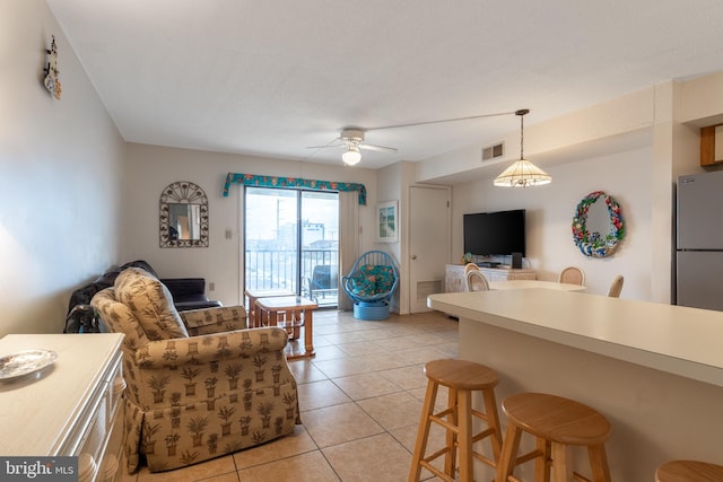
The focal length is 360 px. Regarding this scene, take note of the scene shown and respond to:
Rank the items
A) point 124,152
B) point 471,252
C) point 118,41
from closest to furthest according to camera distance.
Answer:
1. point 118,41
2. point 124,152
3. point 471,252

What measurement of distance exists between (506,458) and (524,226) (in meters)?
3.96

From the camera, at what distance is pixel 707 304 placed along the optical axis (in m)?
2.60

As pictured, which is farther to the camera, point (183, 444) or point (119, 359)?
point (183, 444)

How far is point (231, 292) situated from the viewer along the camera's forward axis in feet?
17.2

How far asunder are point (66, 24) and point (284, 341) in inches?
88.6

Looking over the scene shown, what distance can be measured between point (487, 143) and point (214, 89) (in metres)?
3.08

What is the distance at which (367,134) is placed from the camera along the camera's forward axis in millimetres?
4223

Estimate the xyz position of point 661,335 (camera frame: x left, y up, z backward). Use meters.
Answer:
(-0.90, -0.28, -1.08)

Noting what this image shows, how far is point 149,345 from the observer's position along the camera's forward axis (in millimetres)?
1854

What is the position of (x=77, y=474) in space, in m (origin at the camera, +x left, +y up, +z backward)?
(0.61, -0.50, -0.78)

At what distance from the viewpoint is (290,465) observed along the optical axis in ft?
6.33

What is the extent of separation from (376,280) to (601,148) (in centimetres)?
342

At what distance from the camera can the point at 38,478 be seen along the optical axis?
0.68 metres

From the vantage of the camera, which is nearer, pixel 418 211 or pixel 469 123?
pixel 469 123

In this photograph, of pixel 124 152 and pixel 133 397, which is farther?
pixel 124 152

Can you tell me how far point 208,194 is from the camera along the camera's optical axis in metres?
5.10

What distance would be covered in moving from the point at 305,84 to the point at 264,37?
65cm

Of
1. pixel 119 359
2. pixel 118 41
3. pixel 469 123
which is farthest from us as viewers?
pixel 469 123

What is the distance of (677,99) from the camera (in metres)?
2.76

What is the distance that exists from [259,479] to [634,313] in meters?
1.88

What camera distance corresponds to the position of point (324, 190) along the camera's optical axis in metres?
5.91

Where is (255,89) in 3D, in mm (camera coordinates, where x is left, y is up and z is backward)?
(876, 1256, -2990)
